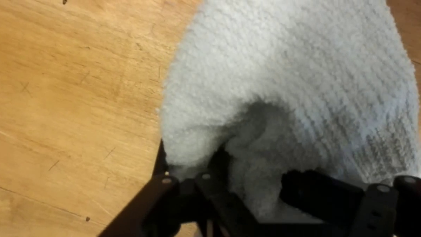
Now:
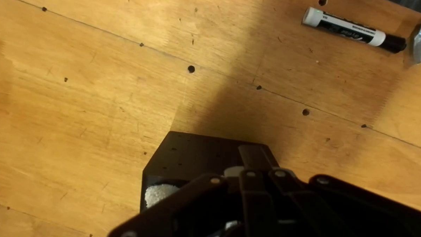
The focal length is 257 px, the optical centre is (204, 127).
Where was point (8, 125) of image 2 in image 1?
out of view
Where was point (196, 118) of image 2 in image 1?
hidden
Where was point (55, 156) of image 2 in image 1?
[45, 110]
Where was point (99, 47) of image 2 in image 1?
out of view
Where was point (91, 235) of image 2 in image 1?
[87, 218]
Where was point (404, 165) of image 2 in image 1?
out of view
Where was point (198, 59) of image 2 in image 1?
out of view
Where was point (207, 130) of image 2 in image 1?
hidden
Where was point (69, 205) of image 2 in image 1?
[60, 178]
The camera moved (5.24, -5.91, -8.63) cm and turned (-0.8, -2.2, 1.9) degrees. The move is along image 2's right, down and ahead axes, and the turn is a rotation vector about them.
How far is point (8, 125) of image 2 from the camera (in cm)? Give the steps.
Same point in image 1: out of view, so can't triangulate
Depth by eye ≈ 36.3 cm
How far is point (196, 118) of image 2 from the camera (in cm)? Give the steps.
Same point in image 1: hidden, so can't triangulate
Depth by eye ≈ 34.5 cm
